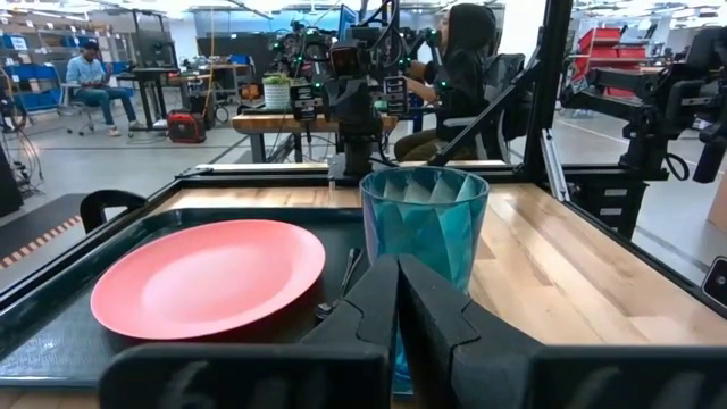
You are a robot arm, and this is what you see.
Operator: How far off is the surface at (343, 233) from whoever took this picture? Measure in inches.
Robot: 22.0 in
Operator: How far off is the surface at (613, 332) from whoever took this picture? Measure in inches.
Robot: 13.7 in
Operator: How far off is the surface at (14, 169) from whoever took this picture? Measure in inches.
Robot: 133.9 in
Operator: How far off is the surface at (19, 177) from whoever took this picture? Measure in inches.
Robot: 133.7 in
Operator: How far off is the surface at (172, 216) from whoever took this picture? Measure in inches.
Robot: 23.1 in
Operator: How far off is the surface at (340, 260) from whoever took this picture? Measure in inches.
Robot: 18.9 in
